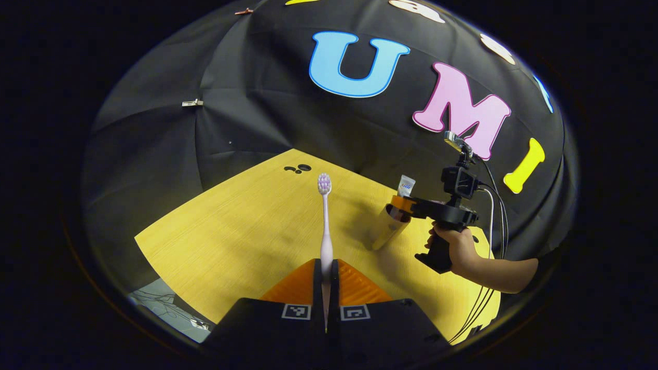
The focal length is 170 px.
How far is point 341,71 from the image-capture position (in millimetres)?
436

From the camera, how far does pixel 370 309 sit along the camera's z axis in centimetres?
5.9

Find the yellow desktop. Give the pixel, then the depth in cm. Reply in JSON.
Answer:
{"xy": [241, 226], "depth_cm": 32.4}

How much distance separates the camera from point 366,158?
643 mm

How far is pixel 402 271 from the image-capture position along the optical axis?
1.057 ft

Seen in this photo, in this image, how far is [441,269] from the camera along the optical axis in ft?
0.607

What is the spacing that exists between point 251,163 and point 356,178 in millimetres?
498

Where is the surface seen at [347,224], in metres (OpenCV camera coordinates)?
(0.050, 0.120, 0.433)

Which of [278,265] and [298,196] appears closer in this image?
[278,265]

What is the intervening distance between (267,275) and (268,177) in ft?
1.196

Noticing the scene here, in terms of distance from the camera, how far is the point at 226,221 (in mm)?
320

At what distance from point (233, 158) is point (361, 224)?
24.98 inches

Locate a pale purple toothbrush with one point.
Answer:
(325, 221)

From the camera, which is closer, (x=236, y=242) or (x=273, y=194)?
(x=236, y=242)

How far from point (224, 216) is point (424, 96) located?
690mm

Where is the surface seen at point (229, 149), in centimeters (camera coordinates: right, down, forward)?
(-44.8, -18.3, 63.7)

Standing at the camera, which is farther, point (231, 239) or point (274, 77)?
point (274, 77)

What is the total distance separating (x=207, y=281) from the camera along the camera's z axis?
0.595 ft

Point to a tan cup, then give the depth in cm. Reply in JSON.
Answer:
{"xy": [385, 231], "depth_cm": 34.9}

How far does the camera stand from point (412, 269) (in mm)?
330
